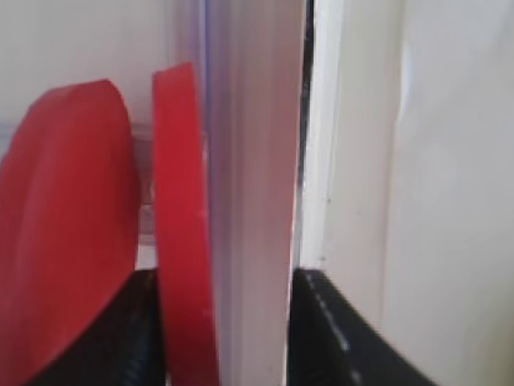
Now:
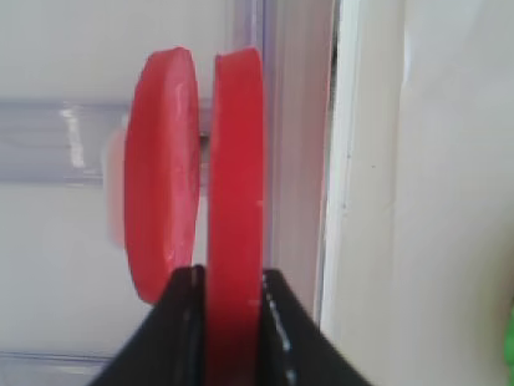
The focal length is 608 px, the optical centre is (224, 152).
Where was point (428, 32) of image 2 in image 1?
[435, 46]
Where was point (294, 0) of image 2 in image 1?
[254, 2]
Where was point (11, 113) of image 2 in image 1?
out of view
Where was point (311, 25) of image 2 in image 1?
[278, 35]
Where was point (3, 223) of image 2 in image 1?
out of view
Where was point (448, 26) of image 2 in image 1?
[462, 39]
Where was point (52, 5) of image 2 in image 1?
out of view
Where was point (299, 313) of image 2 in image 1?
on the gripper
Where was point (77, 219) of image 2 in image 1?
out of view
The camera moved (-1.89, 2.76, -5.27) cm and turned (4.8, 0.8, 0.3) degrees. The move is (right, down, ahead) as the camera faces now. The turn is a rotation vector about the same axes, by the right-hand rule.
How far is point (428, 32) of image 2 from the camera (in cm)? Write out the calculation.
Same point in image 1: (435, 46)
Lens distortion: small
With the camera's turn undone = (435, 46) rotated by (-4.8, -0.8, -0.3) degrees = (423, 97)
Disparity in y = 97 - 32 = 65 px
Pixels from centre = 97 - 152 = -55 px
Depth = (focal length * move down - pixels from centre * move ahead) / disparity = (608 * 2.76 - (-55) * (-5.27)) / 65 = (1678.08 - 289.85) / 65 = 1388.23 / 65 = 21.4 cm
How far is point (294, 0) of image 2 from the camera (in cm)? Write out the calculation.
Same point in image 1: (254, 2)
Lens distortion: small
With the camera's turn undone = (254, 2) rotated by (-4.8, -0.8, -0.3) degrees = (244, 55)
Disparity in y = 55 - 0 = 55 px
Pixels from centre = 55 - 152 = -97 px
Depth = (focal length * move down - pixels from centre * move ahead) / disparity = (608 * 2.76 - (-97) * (-5.27)) / 55 = (1678.08 - 511.19) / 55 = 1166.89 / 55 = 21.2 cm
